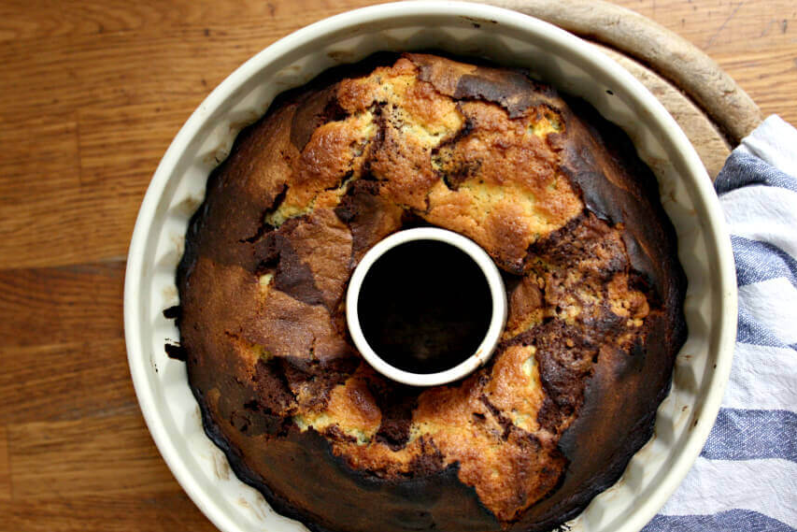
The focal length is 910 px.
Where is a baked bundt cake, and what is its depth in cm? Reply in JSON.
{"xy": [540, 357], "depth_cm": 37.4}
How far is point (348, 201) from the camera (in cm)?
37.9
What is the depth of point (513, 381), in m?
0.374
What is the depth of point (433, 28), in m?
0.394
